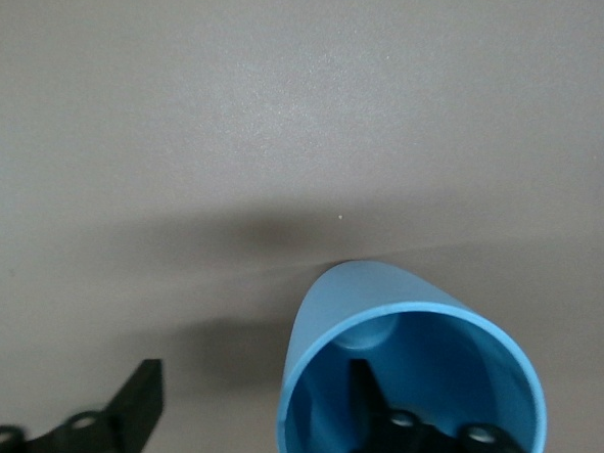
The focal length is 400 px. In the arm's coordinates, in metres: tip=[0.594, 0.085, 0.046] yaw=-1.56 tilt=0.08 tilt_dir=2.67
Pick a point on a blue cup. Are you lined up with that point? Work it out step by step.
Blue cup: pixel (446, 365)
Spot straight below the gripper: (265, 319)
Gap right in the image: about 0.083 m
Gap up in the image: about -0.002 m
Image right, in the arm's axes = (cos(yaw), sin(yaw)) = (cos(-1.56), sin(-1.56)) = (0.011, -1.000)
Image up, in the arm's axes = (-sin(yaw), cos(yaw)) = (1.000, 0.011)
Move = gap right * image right + gap up * image up = 0.083 * (0.011, -1.000) + (-0.002) * (1.000, 0.011) = (-0.001, -0.083) m
New position = tip + move = (0.594, 0.085) + (-0.001, -0.083) = (0.593, 0.002) m
Length of the move = sqrt((-0.001)^2 + (-0.083)^2) = 0.083 m
Lined up (within 0.02 m)? 0.083 >= 0.02, so no
